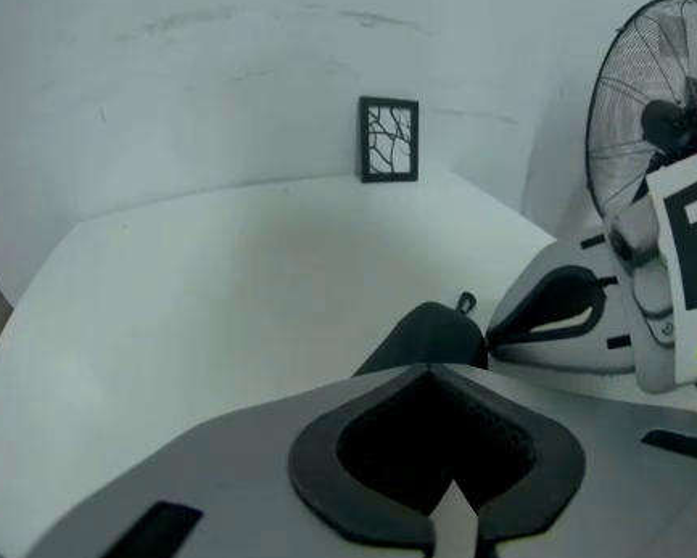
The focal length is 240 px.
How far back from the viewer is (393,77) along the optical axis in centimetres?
34.1

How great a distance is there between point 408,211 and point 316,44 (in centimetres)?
31.1

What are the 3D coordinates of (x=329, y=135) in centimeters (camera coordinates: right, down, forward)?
(-4.5, -25.1, 39.6)

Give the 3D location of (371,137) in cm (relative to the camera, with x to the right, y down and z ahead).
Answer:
(2.9, -25.0, 38.9)

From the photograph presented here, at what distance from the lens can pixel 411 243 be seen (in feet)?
0.960

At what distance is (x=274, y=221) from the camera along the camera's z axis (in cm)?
33.8

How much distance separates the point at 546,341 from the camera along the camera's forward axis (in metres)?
0.113

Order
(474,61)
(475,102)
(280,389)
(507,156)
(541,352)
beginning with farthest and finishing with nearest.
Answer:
(507,156), (475,102), (474,61), (280,389), (541,352)

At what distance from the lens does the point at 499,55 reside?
0.315m

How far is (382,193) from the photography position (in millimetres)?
393

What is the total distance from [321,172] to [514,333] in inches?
16.42

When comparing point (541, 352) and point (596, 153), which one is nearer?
point (541, 352)

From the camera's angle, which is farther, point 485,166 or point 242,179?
point 485,166

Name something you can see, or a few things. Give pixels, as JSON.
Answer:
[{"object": "glasses case", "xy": [424, 340]}]

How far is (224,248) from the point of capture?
0.976ft

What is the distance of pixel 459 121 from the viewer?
411 millimetres

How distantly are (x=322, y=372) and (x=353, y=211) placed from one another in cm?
24.0

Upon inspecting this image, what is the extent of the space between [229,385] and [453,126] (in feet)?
1.819
